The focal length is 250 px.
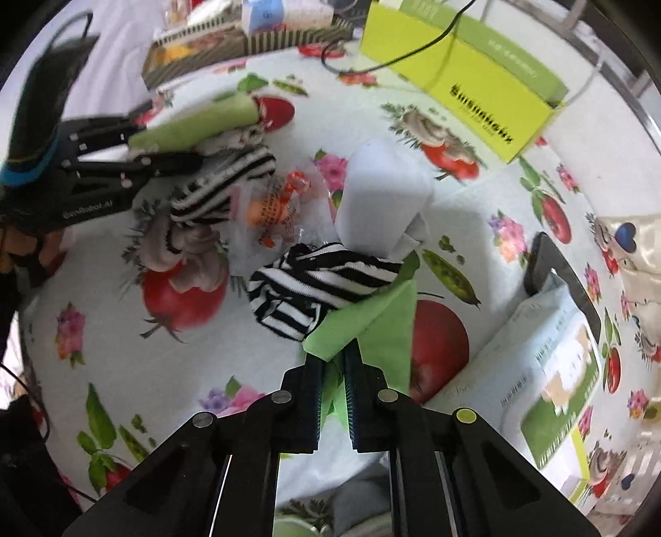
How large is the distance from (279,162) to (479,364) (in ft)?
0.645

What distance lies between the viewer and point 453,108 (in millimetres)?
226

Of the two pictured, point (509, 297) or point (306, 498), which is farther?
point (509, 297)

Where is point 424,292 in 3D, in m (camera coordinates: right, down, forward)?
(0.063, 0.007, 0.161)

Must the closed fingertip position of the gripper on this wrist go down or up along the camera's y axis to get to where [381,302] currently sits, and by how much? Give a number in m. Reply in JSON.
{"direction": "up", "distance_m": 0.026}

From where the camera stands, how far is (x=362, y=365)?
9.6 cm

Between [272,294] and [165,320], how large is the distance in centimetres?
8.0

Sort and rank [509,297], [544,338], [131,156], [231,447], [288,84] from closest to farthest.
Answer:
[231,447] < [544,338] < [131,156] < [509,297] < [288,84]

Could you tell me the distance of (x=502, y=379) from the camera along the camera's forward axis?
0.093 m

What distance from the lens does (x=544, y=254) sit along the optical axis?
17.2 cm

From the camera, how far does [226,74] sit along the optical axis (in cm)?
21.8

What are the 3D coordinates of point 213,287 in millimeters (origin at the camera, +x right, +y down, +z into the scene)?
(-73, 4, 148)

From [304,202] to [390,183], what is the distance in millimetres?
58

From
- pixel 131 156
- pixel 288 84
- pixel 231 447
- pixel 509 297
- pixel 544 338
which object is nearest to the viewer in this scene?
pixel 231 447

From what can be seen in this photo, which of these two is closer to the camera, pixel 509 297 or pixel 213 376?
pixel 213 376

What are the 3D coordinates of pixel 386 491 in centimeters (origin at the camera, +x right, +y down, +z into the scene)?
(3.2, 11.7, 10.3)

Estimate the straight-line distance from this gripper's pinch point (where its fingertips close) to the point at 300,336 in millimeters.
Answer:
19

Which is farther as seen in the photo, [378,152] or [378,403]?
[378,152]

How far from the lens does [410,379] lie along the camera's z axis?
143mm

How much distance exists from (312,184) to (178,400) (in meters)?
0.163

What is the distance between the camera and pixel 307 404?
0.250ft

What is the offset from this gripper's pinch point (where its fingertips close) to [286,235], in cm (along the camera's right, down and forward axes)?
(-2.5, -6.2, 1.1)

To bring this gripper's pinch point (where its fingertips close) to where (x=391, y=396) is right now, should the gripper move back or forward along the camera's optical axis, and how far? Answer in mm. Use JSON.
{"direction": "back", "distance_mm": 53}

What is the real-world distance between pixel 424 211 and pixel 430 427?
156 mm

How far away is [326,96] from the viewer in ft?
0.695

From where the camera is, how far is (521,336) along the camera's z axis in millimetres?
110

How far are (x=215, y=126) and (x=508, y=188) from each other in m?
0.275
